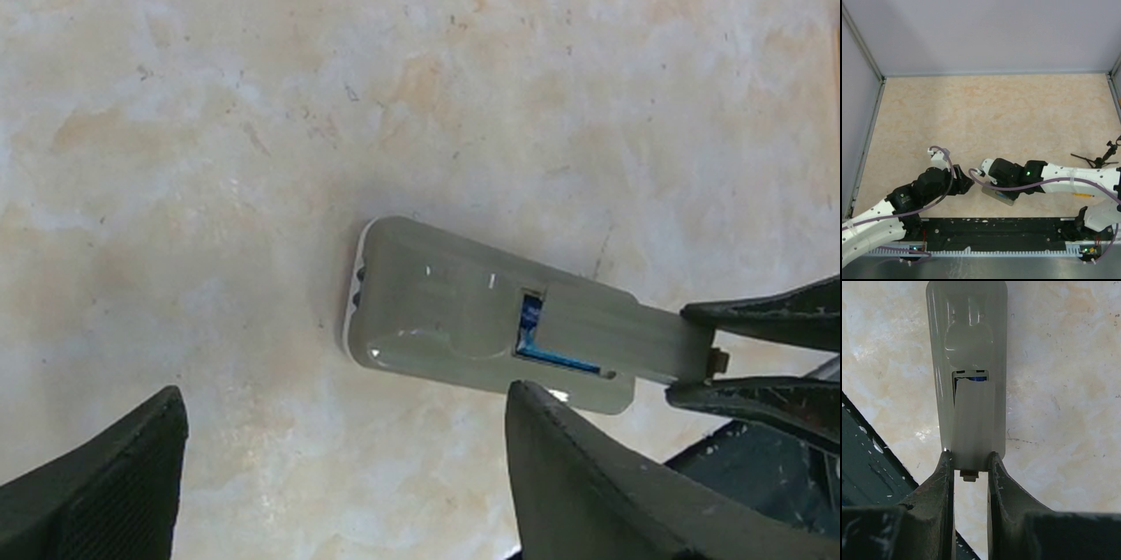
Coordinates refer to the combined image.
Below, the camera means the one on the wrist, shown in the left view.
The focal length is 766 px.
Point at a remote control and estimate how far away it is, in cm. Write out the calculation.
Pixel: (440, 312)
Endpoints: (351, 286), (712, 358)
Size in the image = √((712 − 351)² + (358 − 286)²) = 368 px
Real size ≈ 11.5 cm
Distance from the camera = focal length × real size ÷ size in the image = 766 × 11.5 ÷ 368 = 23.9 cm
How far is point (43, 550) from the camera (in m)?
0.076
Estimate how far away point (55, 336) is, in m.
0.200
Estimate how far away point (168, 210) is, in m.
0.216
